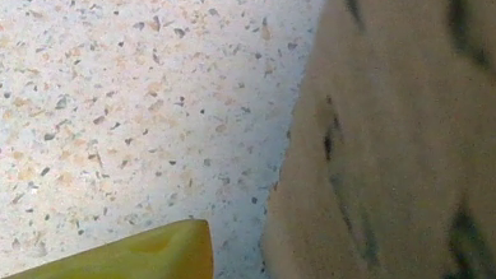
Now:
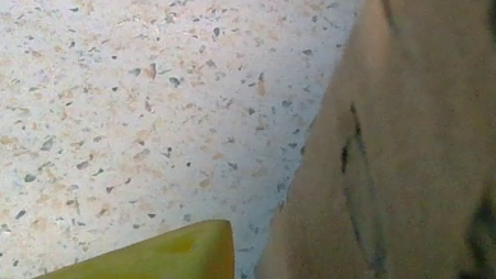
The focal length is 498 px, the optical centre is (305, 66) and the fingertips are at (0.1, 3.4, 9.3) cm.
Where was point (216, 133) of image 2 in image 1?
[226, 79]
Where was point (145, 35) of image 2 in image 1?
out of view
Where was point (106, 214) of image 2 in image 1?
[128, 165]
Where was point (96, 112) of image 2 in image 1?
[105, 68]
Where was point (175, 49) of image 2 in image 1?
[176, 0]
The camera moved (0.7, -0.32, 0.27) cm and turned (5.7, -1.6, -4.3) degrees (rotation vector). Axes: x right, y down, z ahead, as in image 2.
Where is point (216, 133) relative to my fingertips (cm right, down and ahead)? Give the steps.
Same point in image 1: (226, 79)
Lens distortion: small
Corrected for the turn = (226, 79) rotated by (-5.7, 1.6, 4.3) degrees = (237, 123)
Parallax in x = 237 - 216 = 21 px
Pixels from centre = 237 - 305 = -68 px
Depth = (focal length * move right - pixels from centre * move ahead) / parallax = (498 * 0.7 - (-68) * 0.27) / 21 = (348.6 - (-18.36)) / 21 = 366.96 / 21 = 17.5 cm
Right of the camera = (x - centre x) * depth / focal length = (216 - 305) * 17.5 / 498 = -3.1 cm
Down from the camera = (y - centre y) * depth / focal length = (133 - 66) * 17.5 / 498 = 2.4 cm
From the fingertips = (right, down, depth) - fingertips = (-3.1, 2.4, 17.5) - (0.1, 3.4, 9.3) = (-3.2, -1.0, 8.2) cm
Between the fingers? no
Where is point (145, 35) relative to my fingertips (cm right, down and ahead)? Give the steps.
Same point in image 1: out of view, so can't triangulate
Estimated depth ~ 18.8 cm
Right of the camera = (x - centre x) * depth / focal length = (145 - 305) * 18.8 / 498 = -6.0 cm
Down from the camera = (y - centre y) * depth / focal length = (35 - 66) * 18.8 / 498 = -1.2 cm
From the fingertips = (right, down, depth) - fingertips = (-6.0, -1.2, 18.8) - (0.1, 3.4, 9.3) = (-6.1, -4.6, 9.5) cm
Between the fingers? no
